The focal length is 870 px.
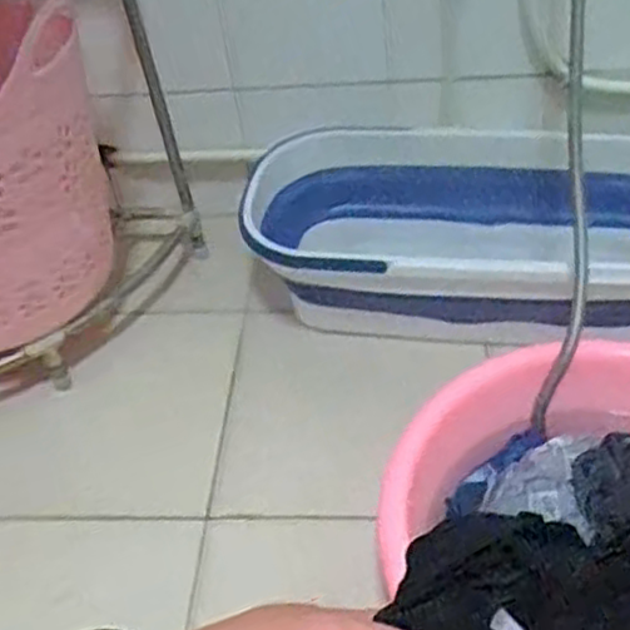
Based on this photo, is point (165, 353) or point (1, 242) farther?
point (165, 353)

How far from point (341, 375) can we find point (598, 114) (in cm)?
43.0

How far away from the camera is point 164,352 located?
108.4cm

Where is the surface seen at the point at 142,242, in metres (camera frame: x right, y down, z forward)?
(-0.234, -0.099, 1.195)

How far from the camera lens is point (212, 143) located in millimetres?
1170

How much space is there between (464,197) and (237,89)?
1.082ft

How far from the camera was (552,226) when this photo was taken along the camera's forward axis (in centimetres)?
108.1

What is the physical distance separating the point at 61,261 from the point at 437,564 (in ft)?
2.30

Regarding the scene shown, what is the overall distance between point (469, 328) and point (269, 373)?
0.24 metres

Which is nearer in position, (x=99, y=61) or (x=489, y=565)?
(x=489, y=565)

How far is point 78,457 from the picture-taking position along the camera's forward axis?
996 mm

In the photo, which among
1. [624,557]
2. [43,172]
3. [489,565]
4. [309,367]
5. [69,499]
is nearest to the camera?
[489,565]

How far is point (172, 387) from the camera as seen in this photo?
1.05 metres

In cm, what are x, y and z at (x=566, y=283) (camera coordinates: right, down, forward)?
(25.3, -3.1, 86.3)

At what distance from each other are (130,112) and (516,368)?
64.9 centimetres

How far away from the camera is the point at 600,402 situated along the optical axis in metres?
0.82

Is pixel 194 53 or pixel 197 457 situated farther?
pixel 194 53

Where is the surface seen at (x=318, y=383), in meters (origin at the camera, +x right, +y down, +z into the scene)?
(0.005, 0.082, 1.044)

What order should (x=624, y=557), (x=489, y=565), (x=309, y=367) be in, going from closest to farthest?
(x=489, y=565) → (x=624, y=557) → (x=309, y=367)

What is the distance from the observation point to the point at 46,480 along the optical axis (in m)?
0.98

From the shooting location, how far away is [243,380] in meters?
1.06

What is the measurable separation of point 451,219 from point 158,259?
0.39 metres

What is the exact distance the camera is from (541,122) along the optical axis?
103.9 centimetres
